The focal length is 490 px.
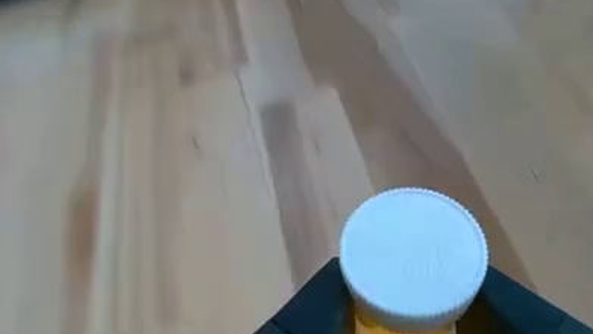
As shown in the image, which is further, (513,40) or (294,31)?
(294,31)

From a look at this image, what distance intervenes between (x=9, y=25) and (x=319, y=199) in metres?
0.316

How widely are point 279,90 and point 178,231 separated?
0.098 m

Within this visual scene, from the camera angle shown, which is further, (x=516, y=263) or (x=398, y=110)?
(x=398, y=110)

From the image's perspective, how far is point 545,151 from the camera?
0.687 feet

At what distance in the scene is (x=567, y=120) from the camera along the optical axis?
0.712ft

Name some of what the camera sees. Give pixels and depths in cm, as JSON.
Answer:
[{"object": "orange bottle", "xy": [408, 283], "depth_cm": 7.9}]

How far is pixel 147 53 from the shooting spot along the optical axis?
1.109 feet

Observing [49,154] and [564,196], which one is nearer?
[564,196]

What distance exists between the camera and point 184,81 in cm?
30.8

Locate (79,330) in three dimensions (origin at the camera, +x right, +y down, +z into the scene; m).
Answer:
(-0.088, 0.067, 0.211)

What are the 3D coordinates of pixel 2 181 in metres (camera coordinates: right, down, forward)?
(-0.157, 0.008, 0.286)

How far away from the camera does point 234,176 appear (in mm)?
246

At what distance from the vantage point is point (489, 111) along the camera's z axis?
23.3 centimetres

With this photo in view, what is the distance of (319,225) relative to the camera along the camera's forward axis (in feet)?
0.703

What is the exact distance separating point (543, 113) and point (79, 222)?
0.754 feet

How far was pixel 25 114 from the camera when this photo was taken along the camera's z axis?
0.324 metres

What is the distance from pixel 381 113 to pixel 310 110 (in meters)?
0.039
